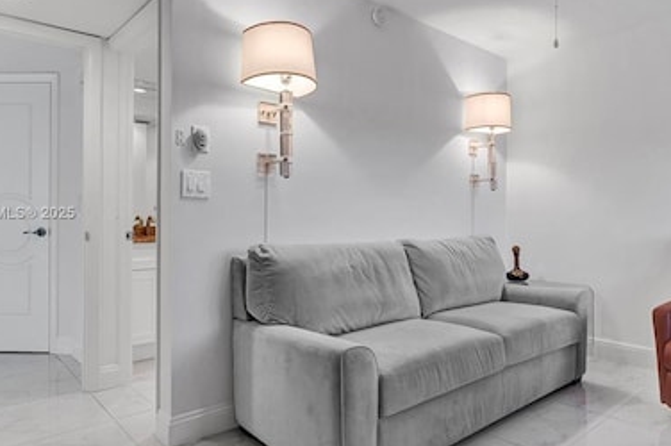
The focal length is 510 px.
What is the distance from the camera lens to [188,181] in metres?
2.50

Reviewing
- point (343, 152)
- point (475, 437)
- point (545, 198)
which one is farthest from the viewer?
point (545, 198)

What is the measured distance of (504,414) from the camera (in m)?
2.43

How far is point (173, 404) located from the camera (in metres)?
2.47

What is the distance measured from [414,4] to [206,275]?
209 centimetres

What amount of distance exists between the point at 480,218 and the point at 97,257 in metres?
2.62

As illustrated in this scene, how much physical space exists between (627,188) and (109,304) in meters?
3.45

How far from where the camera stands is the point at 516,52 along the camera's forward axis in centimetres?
392

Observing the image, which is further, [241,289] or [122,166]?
[122,166]

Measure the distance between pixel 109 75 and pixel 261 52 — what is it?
51.2 inches

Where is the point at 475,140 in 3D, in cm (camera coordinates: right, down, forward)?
(111, -65, 387)

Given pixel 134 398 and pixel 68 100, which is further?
pixel 68 100

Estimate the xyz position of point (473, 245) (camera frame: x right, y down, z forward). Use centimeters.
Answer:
(95, 15, 335)

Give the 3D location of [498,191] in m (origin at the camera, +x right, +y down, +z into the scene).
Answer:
(1.37, -0.26, 4.07)

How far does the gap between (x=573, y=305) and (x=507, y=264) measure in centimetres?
118

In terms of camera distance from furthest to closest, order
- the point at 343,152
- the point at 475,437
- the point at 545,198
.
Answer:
the point at 545,198
the point at 343,152
the point at 475,437

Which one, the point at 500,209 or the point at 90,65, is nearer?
the point at 90,65

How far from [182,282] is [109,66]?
157cm

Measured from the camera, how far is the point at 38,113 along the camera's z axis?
4.29 m

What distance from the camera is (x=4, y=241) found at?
437cm

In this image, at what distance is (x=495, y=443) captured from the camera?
2.29m

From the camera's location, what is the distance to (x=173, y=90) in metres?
2.49

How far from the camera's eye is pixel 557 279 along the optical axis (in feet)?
12.3
